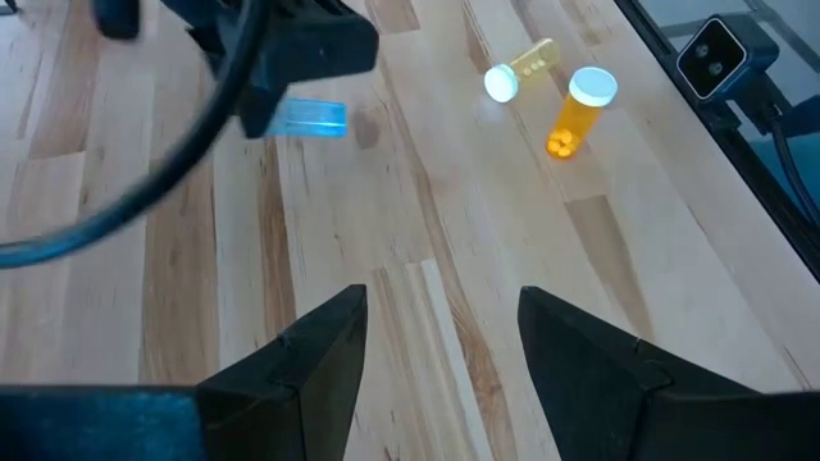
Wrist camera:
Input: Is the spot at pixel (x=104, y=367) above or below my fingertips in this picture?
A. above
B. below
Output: B
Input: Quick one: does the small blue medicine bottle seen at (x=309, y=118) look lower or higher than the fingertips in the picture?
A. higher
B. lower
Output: A
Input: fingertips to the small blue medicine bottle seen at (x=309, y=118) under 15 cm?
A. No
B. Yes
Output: A
